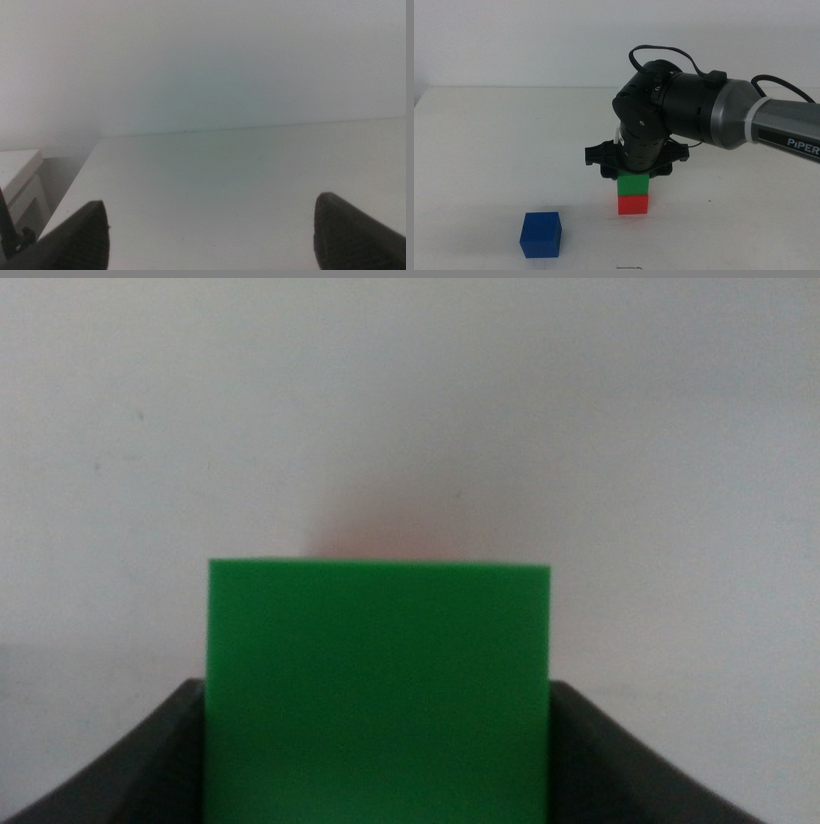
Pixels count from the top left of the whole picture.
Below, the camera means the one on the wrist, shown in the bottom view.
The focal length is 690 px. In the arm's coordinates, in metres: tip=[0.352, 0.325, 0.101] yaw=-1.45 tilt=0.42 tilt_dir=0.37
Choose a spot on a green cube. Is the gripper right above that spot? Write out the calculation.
Green cube: at (378, 688)
Where the gripper would land: (372, 732)
Error right in the image ≈ 0.002 m
Error up in the image ≈ 0.009 m
Image right, in the arm's axes = (cos(yaw), sin(yaw)) = (cos(-1.45), sin(-1.45)) = (0.121, -0.993)
Image up, in the arm's axes = (-sin(yaw), cos(yaw)) = (0.993, 0.121)
Move = error right * image right + error up * image up = 0.002 * (0.121, -0.993) + 0.009 * (0.993, 0.121) = (0.009, -0.001) m
Goal = tip + move = (0.352, 0.325) + (0.009, -0.001) = (0.361, 0.324) m
Distance to move = sqrt(0.009^2 + (-0.001)^2) = 0.009 m
Lined up (within 0.02 m)? 0.009 < 0.02, so yes
